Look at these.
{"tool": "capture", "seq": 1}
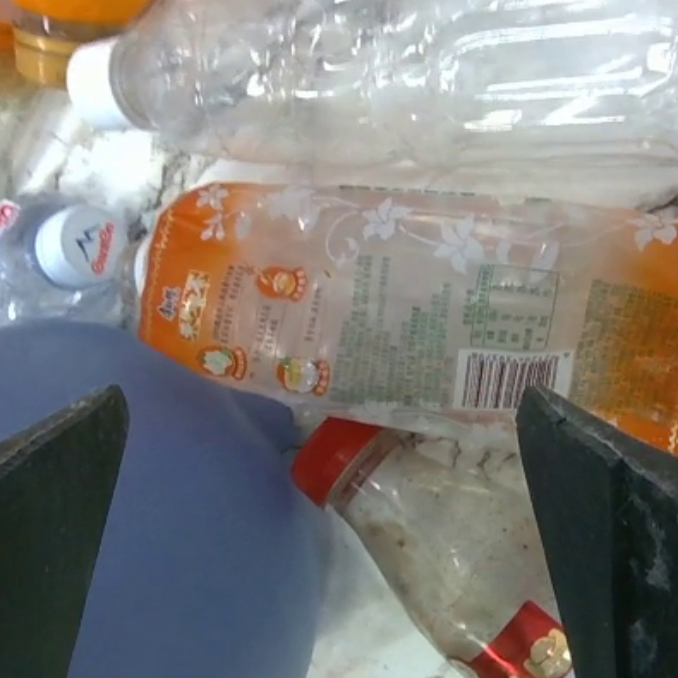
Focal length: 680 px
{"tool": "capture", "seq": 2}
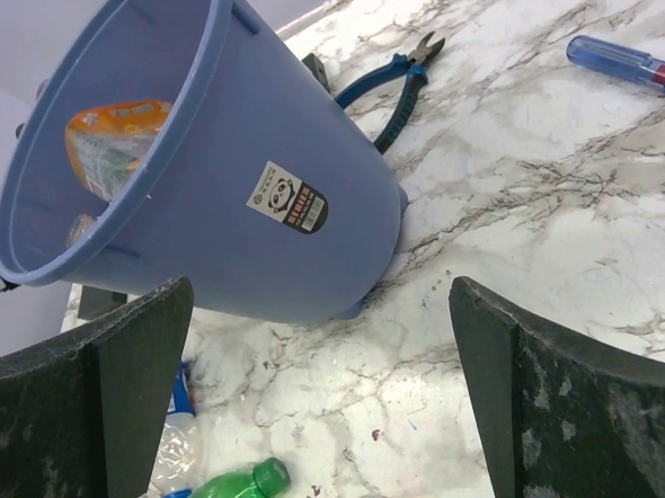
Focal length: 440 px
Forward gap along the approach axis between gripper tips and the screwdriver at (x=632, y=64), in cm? 24.2 centimetres.
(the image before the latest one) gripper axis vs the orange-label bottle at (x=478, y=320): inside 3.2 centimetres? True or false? False.
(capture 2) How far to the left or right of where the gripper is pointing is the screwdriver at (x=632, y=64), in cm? 24.3 centimetres to the right.
